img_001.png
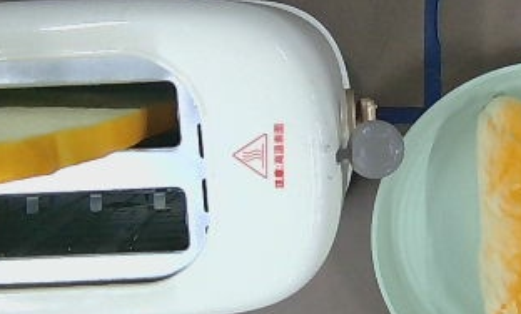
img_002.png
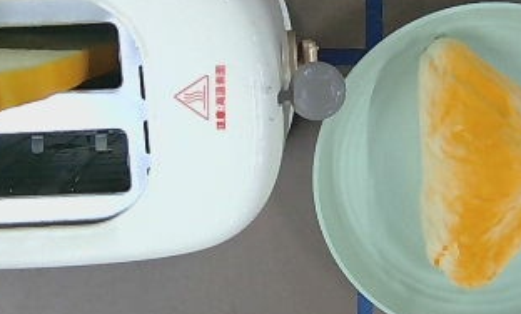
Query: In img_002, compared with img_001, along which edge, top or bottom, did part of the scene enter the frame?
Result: bottom
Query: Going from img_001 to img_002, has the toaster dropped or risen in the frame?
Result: risen
